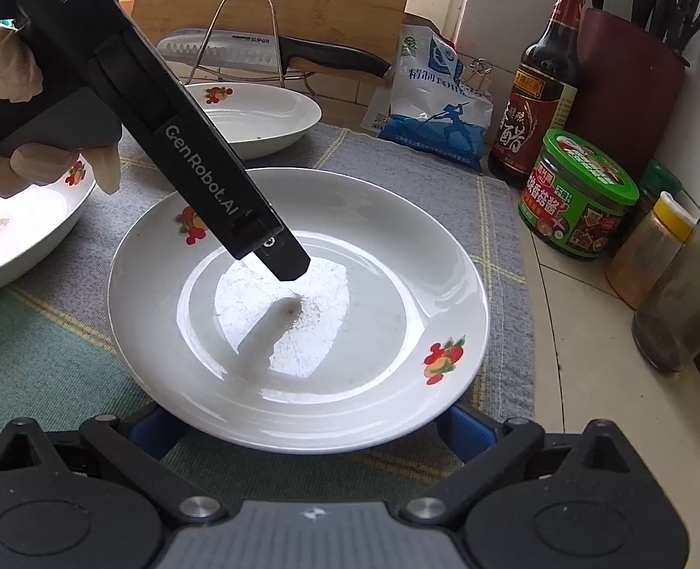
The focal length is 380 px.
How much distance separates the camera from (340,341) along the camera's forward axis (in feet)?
0.592

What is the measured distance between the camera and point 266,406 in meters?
0.135

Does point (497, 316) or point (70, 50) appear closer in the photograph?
point (70, 50)

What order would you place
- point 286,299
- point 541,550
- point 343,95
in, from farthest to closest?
point 343,95, point 286,299, point 541,550

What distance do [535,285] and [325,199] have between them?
163 mm

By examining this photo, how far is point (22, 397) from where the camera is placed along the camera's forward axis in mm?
124

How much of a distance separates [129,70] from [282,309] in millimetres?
131

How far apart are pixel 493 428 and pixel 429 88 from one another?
1.203 feet

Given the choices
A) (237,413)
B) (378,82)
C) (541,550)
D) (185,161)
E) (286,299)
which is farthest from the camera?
(378,82)

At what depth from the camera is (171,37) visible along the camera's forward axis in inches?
14.67

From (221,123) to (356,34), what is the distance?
0.185 m

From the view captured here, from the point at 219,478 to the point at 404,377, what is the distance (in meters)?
0.084

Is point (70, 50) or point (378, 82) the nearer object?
point (70, 50)

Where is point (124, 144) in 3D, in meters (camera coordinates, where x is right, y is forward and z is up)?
(-0.210, 0.303, 0.137)

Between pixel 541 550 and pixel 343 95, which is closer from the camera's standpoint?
pixel 541 550

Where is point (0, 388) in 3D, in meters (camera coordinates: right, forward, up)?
(-0.167, 0.122, -0.048)

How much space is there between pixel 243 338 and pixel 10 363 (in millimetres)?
126

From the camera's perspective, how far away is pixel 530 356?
0.206 metres

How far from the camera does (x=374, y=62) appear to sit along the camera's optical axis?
0.365 meters

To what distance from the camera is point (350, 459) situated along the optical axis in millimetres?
145

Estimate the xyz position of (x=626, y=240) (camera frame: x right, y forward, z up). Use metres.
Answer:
(0.255, 0.284, 0.043)

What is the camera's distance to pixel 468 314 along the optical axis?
0.162 meters

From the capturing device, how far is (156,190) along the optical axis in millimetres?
257
